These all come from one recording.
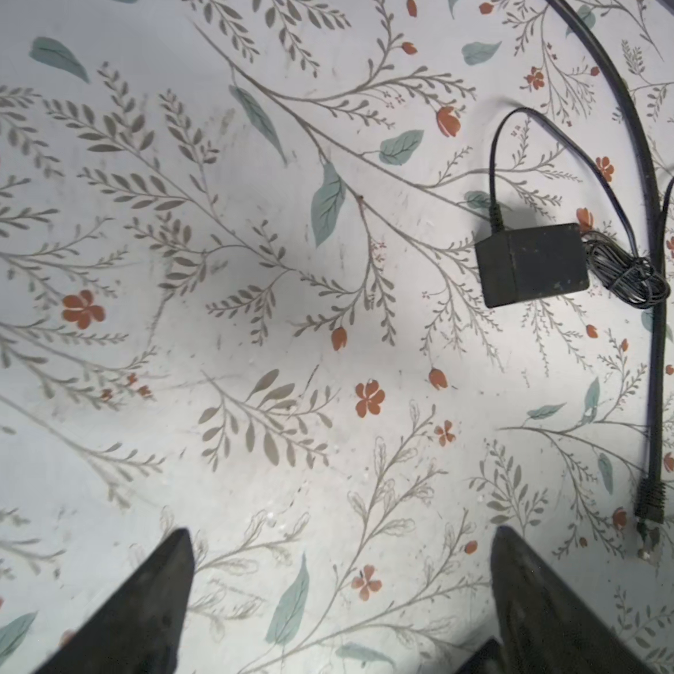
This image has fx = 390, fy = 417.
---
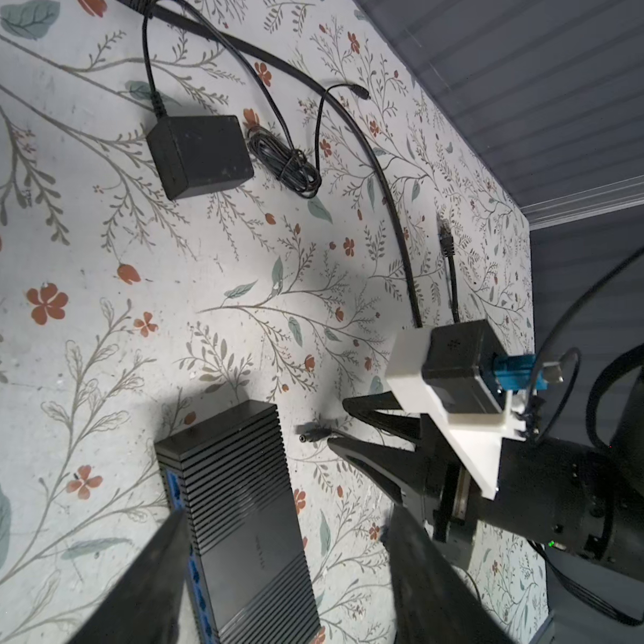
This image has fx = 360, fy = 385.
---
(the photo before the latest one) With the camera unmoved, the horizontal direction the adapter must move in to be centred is left.
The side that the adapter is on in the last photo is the left.
